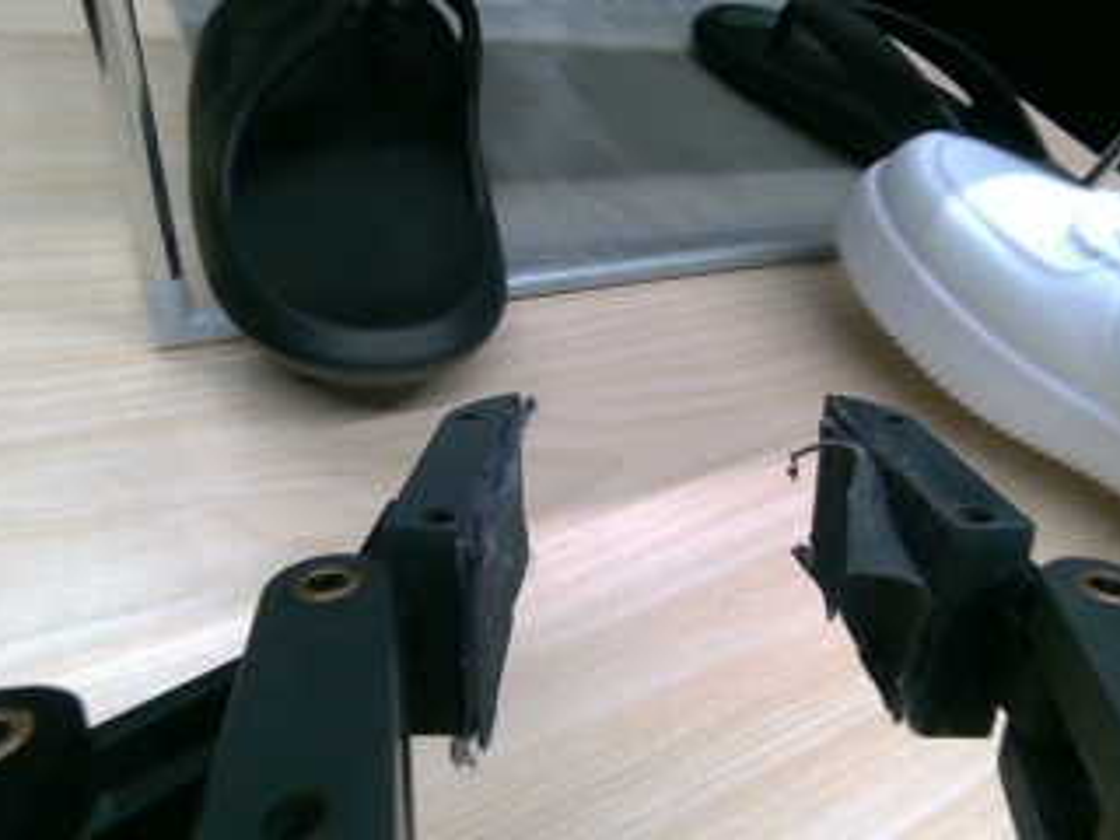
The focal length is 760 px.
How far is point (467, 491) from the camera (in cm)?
8.1
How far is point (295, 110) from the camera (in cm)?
28.2
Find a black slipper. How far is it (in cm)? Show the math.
Location: (344, 215)
Edge pixels: (193, 199), (483, 182)
Apparent span = sqrt((483 - 193)**2 + (199 - 182)**2) = 290 px
Real span ~ 9.2 cm
Distance from the camera = focal length * real span / apparent span = 760 * 9.2 / 290 = 24.1 cm
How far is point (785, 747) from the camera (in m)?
0.20
